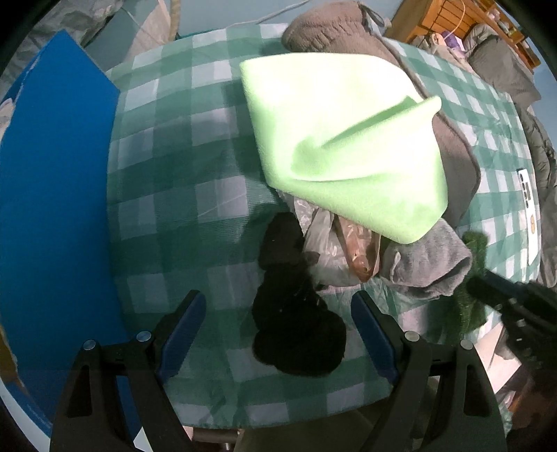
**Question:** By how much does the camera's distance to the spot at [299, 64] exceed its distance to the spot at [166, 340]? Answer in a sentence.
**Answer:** I'd say 1.0 in.

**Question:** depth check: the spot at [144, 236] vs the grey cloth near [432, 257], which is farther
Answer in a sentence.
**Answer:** I'd go with the spot at [144, 236].

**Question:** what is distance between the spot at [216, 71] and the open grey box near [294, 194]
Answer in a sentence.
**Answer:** There isn't an open grey box in this view.

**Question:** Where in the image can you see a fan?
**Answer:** No fan in view, so I can't say.

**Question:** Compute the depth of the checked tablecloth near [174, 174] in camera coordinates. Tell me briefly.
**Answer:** 5.4 in, roughly.

